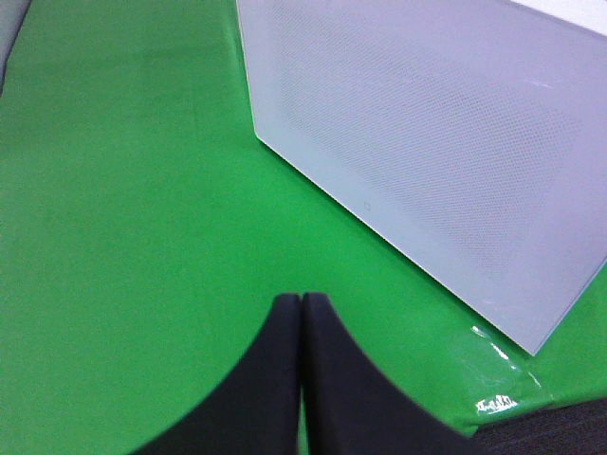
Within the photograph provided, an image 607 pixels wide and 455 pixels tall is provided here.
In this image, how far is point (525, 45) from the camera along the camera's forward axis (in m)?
0.237

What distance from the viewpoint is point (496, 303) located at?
1.168ft

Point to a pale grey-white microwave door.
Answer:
(427, 142)

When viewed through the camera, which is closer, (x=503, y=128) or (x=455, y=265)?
(x=503, y=128)

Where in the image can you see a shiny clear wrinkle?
(493, 380)

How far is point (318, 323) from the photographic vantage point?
0.099m

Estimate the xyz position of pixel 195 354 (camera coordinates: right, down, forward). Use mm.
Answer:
(-85, 119, 378)

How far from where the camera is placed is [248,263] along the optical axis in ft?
1.424

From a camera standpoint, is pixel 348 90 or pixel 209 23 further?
pixel 209 23

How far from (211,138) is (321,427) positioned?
1.680 ft

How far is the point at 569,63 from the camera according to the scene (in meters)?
0.224

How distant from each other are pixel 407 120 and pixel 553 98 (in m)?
0.107

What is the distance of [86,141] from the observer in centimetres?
56.3

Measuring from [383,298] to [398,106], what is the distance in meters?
0.166

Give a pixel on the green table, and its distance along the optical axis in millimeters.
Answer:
[124, 209], 488 millimeters

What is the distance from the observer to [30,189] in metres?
0.514

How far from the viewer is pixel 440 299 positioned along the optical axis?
40.0 cm

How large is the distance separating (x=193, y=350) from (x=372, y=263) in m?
0.172

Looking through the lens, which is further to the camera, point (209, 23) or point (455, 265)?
point (209, 23)

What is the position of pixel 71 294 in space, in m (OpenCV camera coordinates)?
(-0.206, 0.078, 0.422)
